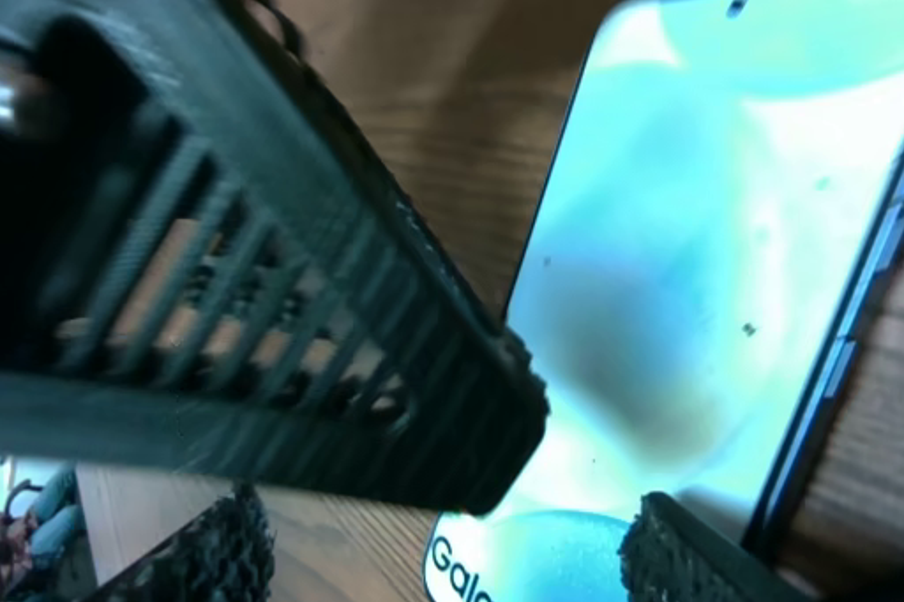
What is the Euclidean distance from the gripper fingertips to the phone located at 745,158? 8.2 cm
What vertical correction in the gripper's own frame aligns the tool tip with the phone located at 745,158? up by 5.3 cm
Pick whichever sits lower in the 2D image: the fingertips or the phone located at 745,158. the fingertips
